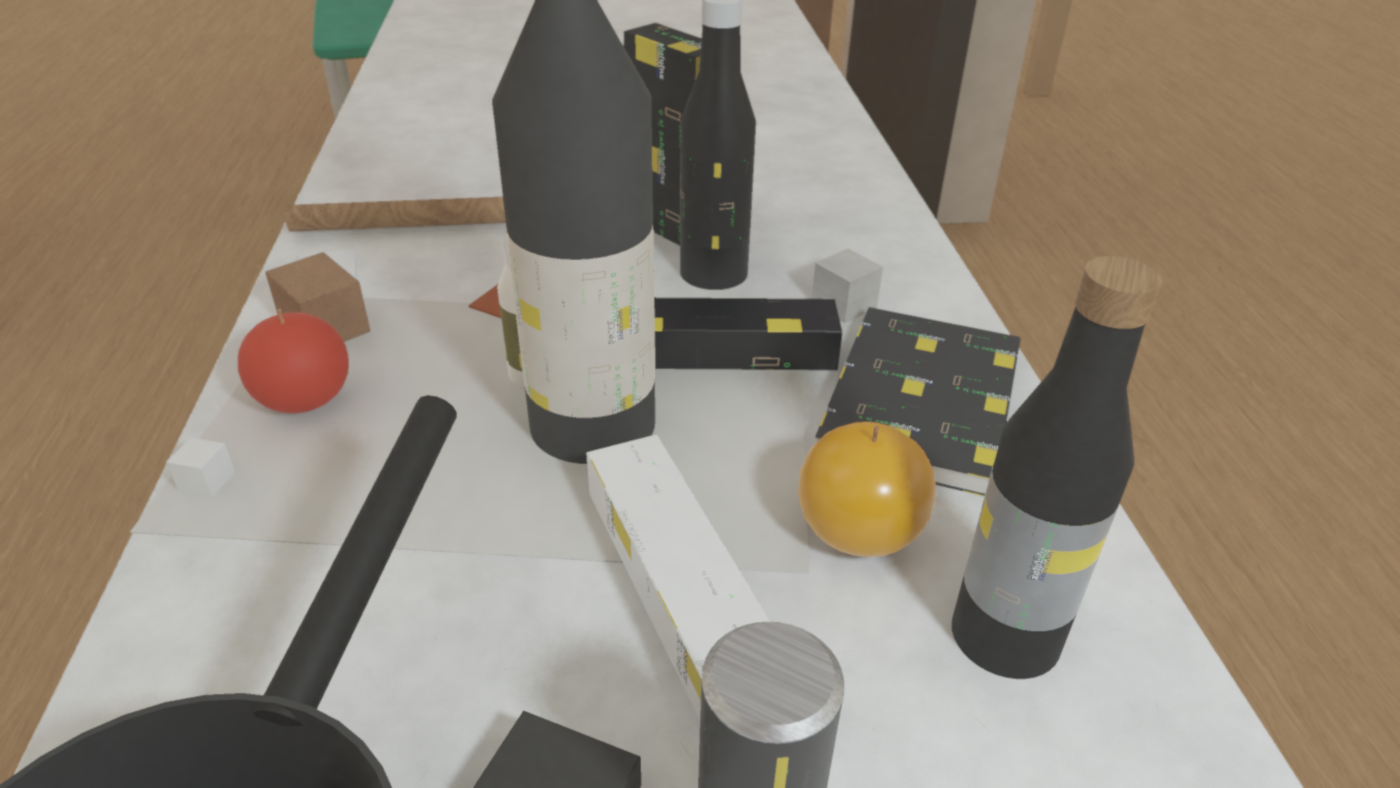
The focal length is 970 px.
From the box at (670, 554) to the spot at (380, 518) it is 15.9 centimeters.
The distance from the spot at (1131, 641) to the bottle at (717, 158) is 44.8 centimeters.
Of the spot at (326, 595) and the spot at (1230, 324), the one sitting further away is the spot at (1230, 324).
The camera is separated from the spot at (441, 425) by 49.2 centimeters.
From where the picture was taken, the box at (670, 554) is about 53.3 centimeters away.
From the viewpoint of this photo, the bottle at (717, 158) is 75.4 centimeters away.
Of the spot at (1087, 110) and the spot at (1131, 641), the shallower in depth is the spot at (1131, 641).
